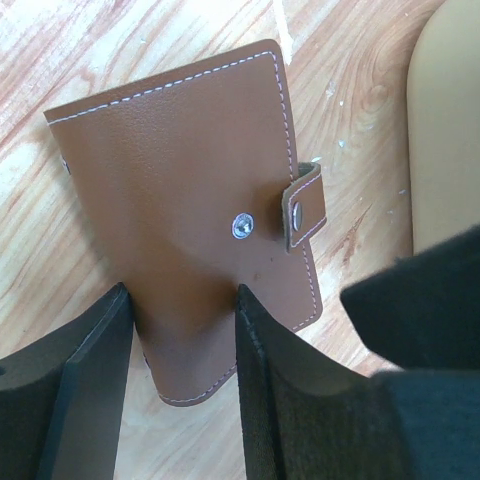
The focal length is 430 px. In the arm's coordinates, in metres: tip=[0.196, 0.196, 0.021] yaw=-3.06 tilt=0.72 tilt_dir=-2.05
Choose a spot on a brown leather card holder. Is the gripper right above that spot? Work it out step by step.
Brown leather card holder: pixel (200, 195)
Where the gripper would land: (181, 293)
Gap right in the image ~ 0.001 m
Gap up in the image ~ 0.037 m
Image right, in the arm's axes = (cos(yaw), sin(yaw)) = (cos(-3.06), sin(-3.06)) = (-0.997, -0.082)
Image up, in the arm's axes = (-sin(yaw), cos(yaw)) = (0.082, -0.997)
Move = gap right * image right + gap up * image up = 0.001 * (-0.997, -0.082) + 0.037 * (0.082, -0.997) = (0.002, -0.037) m
Goal = tip + move = (0.196, 0.196) + (0.002, -0.037) = (0.198, 0.159) m
Distance to move = sqrt(0.002**2 + (-0.037)**2) = 0.037 m
Lined up (within 0.02 m)? 0.037 >= 0.02, so no
